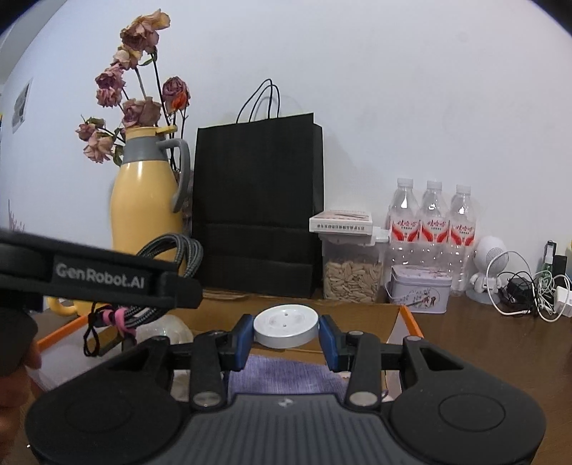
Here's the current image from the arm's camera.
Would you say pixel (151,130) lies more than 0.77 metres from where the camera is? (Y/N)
N
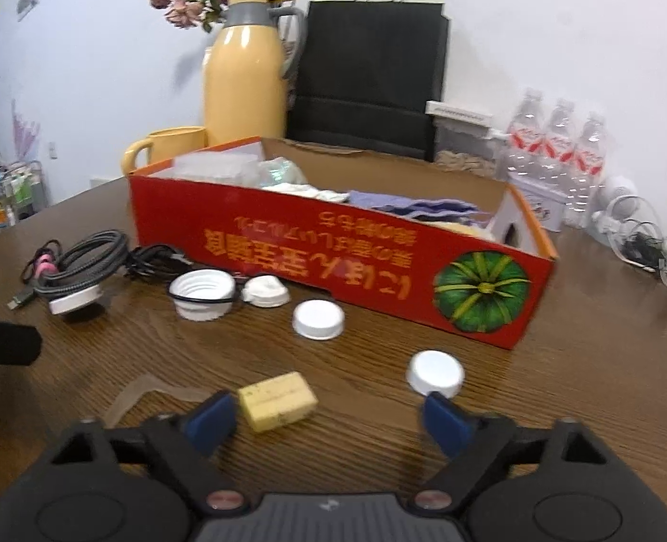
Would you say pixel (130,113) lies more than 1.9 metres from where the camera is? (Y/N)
N
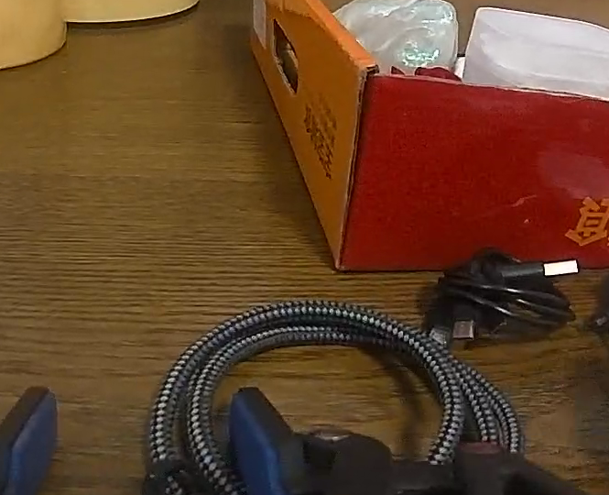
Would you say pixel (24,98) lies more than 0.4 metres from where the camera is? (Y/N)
N
